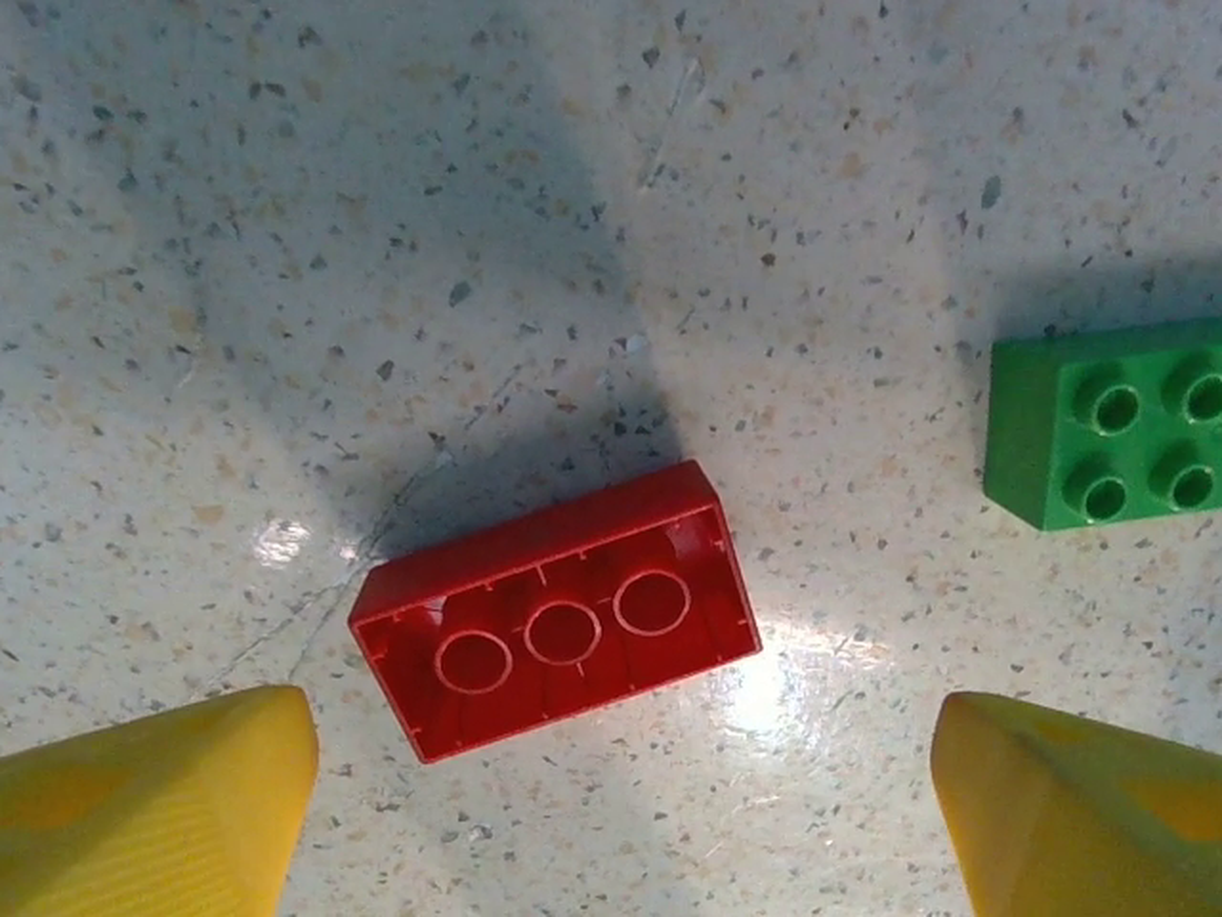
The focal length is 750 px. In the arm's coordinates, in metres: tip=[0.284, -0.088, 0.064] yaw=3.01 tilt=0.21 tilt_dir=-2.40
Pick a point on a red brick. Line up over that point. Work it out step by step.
Red brick: at (552, 635)
Spot straight below the gripper: (594, 599)
Error right in the image: about -0.007 m
Error up in the image: about -0.007 m
Image right, in the arm's axes = (cos(yaw), sin(yaw)) = (cos(3.01), sin(3.01)) = (-0.991, 0.131)
Image up, in the arm's axes = (-sin(yaw), cos(yaw)) = (-0.131, -0.991)
Move = error right * image right + error up * image up = -0.007 * (-0.991, 0.131) + (-0.007) * (-0.131, -0.991) = (0.008, 0.006) m
New position = tip + move = (0.284, -0.088) + (0.008, 0.006) = (0.292, -0.082) m
Length of the move = sqrt(0.008^2 + 0.006^2) = 0.010 m
Lined up before moving (within 0.02 m)? 0.010 < 0.02, so yes
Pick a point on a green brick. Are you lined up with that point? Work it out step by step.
Green brick: at (1108, 446)
Spot straight below the gripper: (594, 599)
Error right in the image: about 0.090 m
Error up in the image: about 0.024 m
Image right, in the arm's axes = (cos(yaw), sin(yaw)) = (cos(3.01), sin(3.01)) = (-0.991, 0.131)
Image up, in the arm's axes = (-sin(yaw), cos(yaw)) = (-0.131, -0.991)
Move = error right * image right + error up * image up = 0.090 * (-0.991, 0.131) + 0.024 * (-0.131, -0.991) = (-0.092, -0.012) m
New position = tip + move = (0.284, -0.088) + (-0.092, -0.012) = (0.192, -0.100) m
Length of the move = sqrt((-0.092)^2 + (-0.012)^2) = 0.093 m
Lined up (within 0.02 m)? 0.093 >= 0.02, so no
